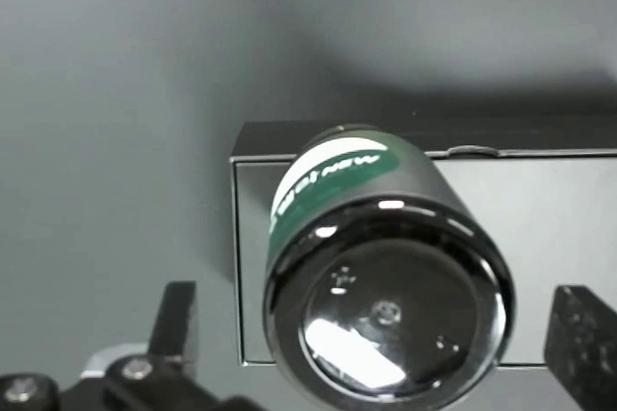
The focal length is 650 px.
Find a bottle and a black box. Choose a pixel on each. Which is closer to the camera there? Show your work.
Bottle: at (388, 289), depth ≈ 15.9 cm
Black box: at (593, 191), depth ≈ 26.5 cm
Compare the depths: 15.9 < 26.5
Answer: bottle
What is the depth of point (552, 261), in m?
0.278
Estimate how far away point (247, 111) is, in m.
0.341
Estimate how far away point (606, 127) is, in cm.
30.1
